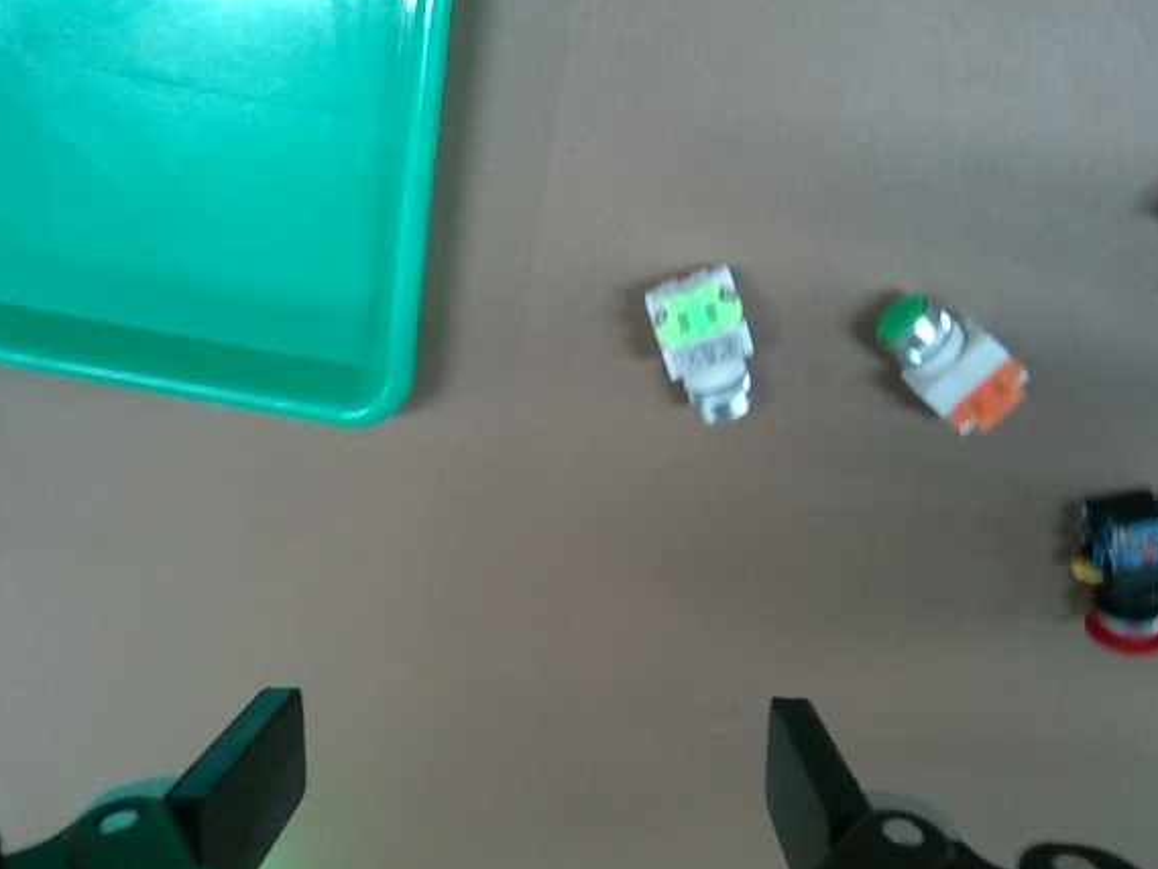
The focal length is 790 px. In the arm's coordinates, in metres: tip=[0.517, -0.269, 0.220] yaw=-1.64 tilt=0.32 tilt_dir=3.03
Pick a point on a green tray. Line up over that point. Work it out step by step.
Green tray: pixel (184, 135)
Spot straight below the gripper: (569, 391)
Error right in the picture ≈ -0.154 m
Error up in the picture ≈ 0.115 m
Picture right, in the arm's axes = (cos(yaw), sin(yaw)) = (cos(-1.64), sin(-1.64)) = (-0.069, -0.998)
Picture up, in the arm's axes = (-sin(yaw), cos(yaw)) = (0.998, -0.069)
Move = error right × picture right + error up × picture up = -0.154 × (-0.069, -0.998) + 0.115 × (0.998, -0.069) = (0.125, 0.146) m
New position = tip + move = (0.517, -0.269) + (0.125, 0.146) = (0.642, -0.123) m
Length of the move = √(0.125² + 0.146²) = 0.192 m
Lined up already (within 0.02 m)? 0.192 ≥ 0.02, so no
